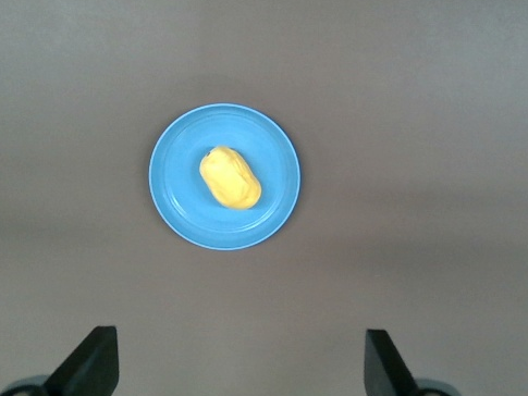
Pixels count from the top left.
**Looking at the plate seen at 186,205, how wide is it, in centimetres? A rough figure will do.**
About 20 centimetres across.

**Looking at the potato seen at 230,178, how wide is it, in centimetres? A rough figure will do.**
About 6 centimetres across.

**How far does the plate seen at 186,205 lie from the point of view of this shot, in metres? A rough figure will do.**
Looks like 0.58 metres.

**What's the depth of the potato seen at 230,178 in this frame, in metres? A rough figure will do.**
It's roughly 0.53 metres from the lens.

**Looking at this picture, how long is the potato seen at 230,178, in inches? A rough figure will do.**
It comes to about 3 inches.

